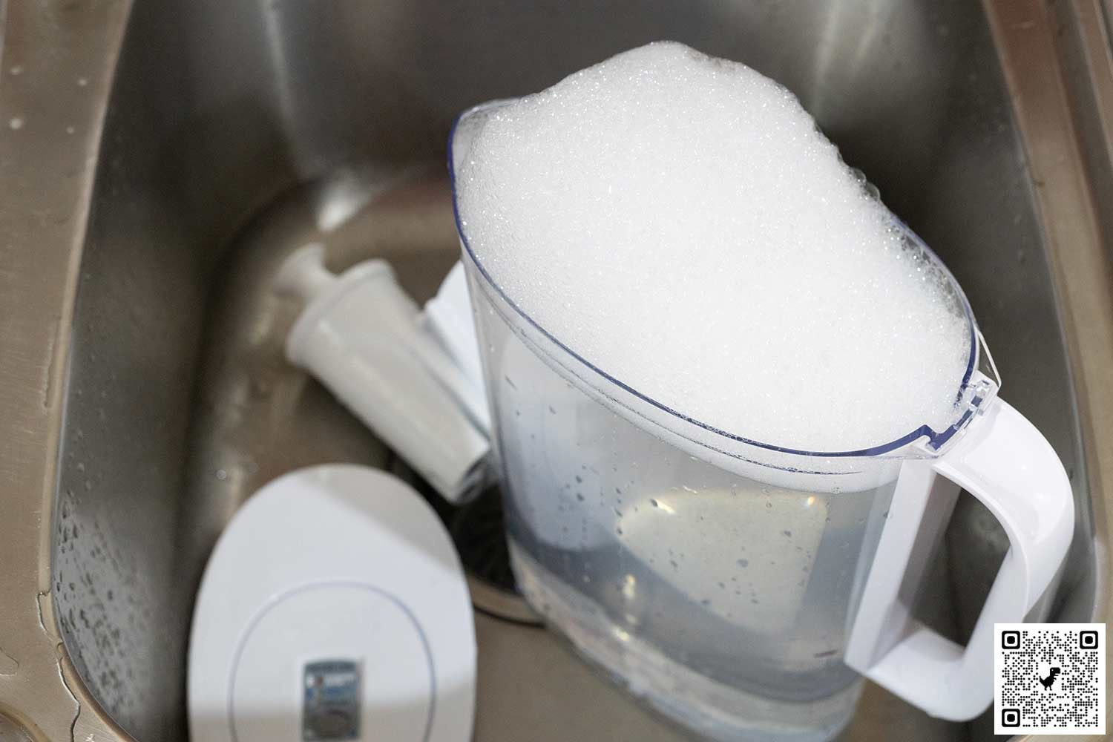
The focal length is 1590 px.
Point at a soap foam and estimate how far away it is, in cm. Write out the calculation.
Location: (714, 251)
Opposite edges: (487, 118), (950, 398)
Size in pixels = √((950 - 487)² + (398 - 118)²) = 541 px
True size ≈ 19.0 cm
Depth = focal length × true size / size in pixels = 1590 × 19.0 / 541 = 55.8 cm
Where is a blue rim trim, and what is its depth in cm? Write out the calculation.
Location: (711, 428)
Opposite edges: (458, 233), (965, 419)
Size in pixels = √((965 - 458)² + (419 - 233)²) = 540 px
True size ≈ 17.6 cm
Depth = focal length × true size / size in pixels = 1590 × 17.6 / 540 = 51.8 cm
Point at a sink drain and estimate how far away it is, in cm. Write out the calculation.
Location: (489, 559)
Opposite edges: (471, 501), (507, 619)
Size in pixels = √((507 - 471)² + (619 - 501)²) = 123 px
True size ≈ 6.3 cm
Depth = focal length × true size / size in pixels = 1590 × 6.3 / 123 = 81.4 cm
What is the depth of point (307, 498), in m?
0.77
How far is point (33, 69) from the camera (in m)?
0.72
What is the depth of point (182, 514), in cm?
78.7
